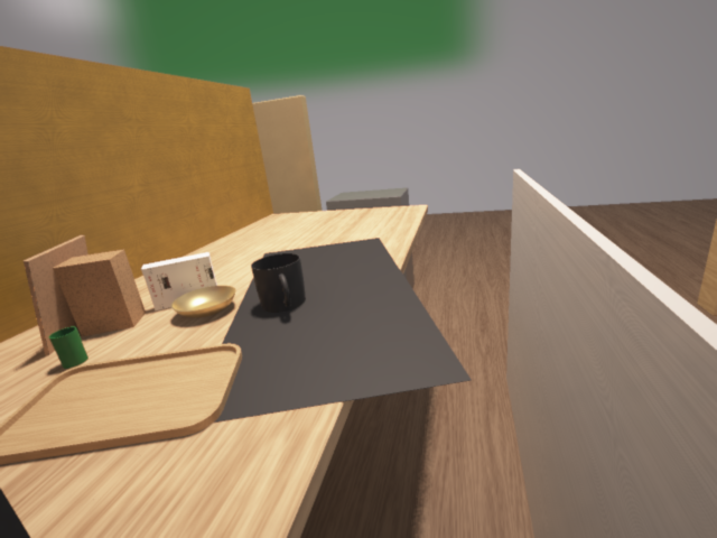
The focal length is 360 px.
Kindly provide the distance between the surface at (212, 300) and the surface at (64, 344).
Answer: 24.8 centimeters
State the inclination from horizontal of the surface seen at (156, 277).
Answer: 90°
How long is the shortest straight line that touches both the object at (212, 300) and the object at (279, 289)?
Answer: 4.7 centimeters
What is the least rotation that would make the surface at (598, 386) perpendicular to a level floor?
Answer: 0°
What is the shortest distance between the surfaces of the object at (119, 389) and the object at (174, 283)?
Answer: 20.1 centimeters
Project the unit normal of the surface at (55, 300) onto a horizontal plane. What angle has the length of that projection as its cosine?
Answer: 10°
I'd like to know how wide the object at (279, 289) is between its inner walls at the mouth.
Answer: 8.9 centimeters
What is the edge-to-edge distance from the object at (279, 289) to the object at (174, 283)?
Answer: 12.3 centimeters
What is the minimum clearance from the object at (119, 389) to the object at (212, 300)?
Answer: 10.7 centimeters
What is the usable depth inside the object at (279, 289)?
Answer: 8.3 centimeters
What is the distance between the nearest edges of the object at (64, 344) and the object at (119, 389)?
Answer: 2.7 centimeters
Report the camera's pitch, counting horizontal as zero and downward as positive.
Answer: 20°
